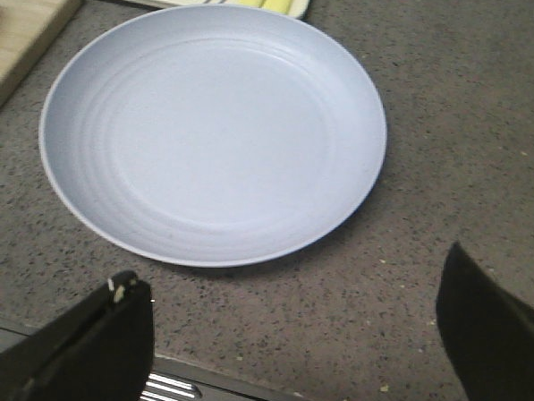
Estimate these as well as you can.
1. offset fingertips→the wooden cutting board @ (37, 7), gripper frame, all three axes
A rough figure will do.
0.21 metres left, 0.07 metres up, 0.29 metres forward
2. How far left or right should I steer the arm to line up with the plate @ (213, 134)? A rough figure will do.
0.06 metres left
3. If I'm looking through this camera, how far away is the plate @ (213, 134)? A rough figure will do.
0.32 metres
